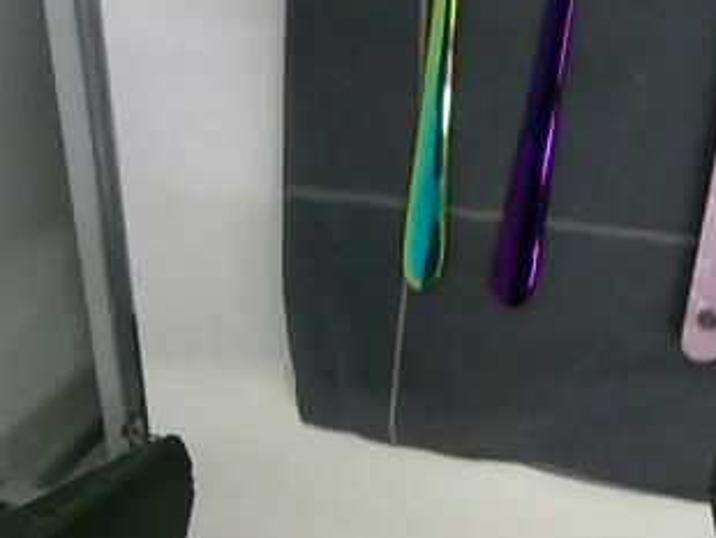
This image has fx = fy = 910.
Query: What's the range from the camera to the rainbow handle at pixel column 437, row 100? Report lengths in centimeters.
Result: Its depth is about 23 cm.
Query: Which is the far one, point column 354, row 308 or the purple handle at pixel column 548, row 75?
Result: I think point column 354, row 308.
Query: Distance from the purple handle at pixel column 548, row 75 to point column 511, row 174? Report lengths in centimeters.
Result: I'd say 3 cm.
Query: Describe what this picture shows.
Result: Two shiny metallic handles, one multicolored and one purple, and part of a pale pink item lie on a dark gray cloth with light lines, with black gripper parts at the edges of the view.
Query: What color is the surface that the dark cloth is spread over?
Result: The cloth is spread over a white surface.
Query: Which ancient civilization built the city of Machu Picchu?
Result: Machu Picchu was built by the Inca.
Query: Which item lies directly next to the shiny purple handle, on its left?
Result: The shiny rainbow-colored handle lies to the left of the purple one.
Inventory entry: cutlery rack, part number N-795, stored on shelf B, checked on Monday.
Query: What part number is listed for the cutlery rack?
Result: The cutlery rack's part number is N-795.
